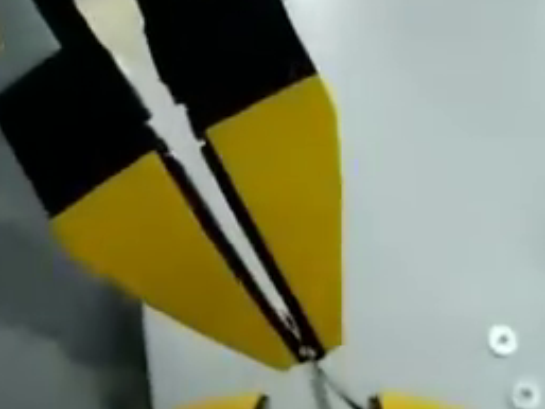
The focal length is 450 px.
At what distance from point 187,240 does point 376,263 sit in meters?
0.18

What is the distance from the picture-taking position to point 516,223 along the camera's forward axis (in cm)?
24.1

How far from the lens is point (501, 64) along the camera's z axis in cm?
36.6

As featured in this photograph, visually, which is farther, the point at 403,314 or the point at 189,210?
the point at 403,314

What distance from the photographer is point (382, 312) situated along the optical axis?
8.68 inches

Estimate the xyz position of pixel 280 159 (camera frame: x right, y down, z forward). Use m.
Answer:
(0.001, -0.007, 0.073)

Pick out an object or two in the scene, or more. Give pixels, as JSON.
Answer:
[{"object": "tweezers", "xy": [325, 384]}]

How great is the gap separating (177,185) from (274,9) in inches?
1.28

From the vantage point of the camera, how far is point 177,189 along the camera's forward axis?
0.236ft

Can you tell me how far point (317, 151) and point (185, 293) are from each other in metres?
0.03

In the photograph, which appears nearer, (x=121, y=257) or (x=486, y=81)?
(x=121, y=257)

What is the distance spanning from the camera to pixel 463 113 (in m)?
0.32

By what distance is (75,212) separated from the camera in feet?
0.23

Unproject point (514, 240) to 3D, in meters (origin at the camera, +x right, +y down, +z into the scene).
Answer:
(0.140, 0.023, 0.234)

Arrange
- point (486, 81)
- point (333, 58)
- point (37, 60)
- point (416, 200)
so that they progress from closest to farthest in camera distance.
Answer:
point (37, 60) < point (416, 200) < point (486, 81) < point (333, 58)

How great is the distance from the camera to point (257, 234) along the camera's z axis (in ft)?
0.25

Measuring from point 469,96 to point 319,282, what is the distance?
31.8 centimetres

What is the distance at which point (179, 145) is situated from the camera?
0.35m
